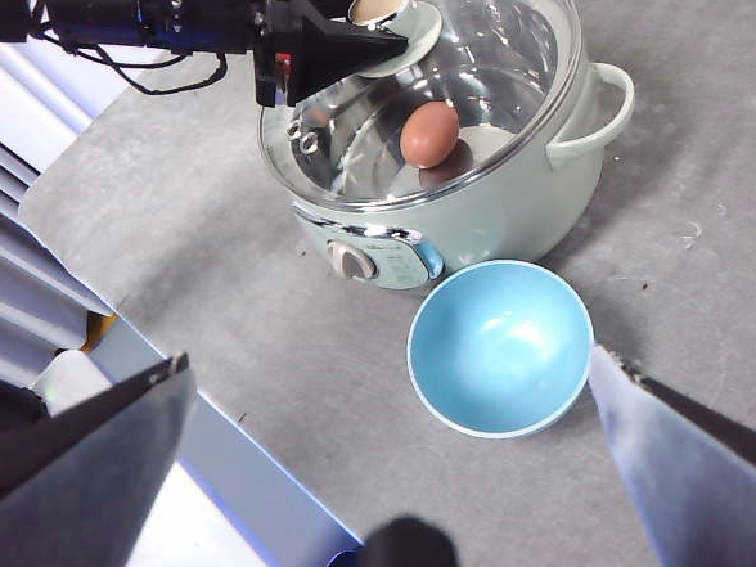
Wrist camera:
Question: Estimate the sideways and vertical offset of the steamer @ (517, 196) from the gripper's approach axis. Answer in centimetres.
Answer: The gripper should go 7.5 cm right and 2.4 cm down.

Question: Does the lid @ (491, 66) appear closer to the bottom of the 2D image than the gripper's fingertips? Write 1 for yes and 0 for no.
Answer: 0.

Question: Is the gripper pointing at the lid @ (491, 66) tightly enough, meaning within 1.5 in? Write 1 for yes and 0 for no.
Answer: 0

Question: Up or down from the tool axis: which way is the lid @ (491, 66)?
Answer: In the gripper frame, the vertical direction toward the lid @ (491, 66) is up.

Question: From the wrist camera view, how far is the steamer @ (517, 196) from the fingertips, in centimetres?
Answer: 25.1 cm away.

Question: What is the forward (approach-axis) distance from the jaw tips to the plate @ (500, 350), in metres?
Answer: Around 0.244 m forward.

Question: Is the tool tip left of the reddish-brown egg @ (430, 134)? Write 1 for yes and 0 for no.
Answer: 1

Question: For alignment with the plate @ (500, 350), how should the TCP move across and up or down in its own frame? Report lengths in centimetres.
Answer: In gripper coordinates, pointing the fingers straight at the plate @ (500, 350) calls for a shift of 7.3 cm right and 13.8 cm down.

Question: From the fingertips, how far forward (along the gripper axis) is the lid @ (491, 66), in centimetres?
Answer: About 36.7 cm, forward only.

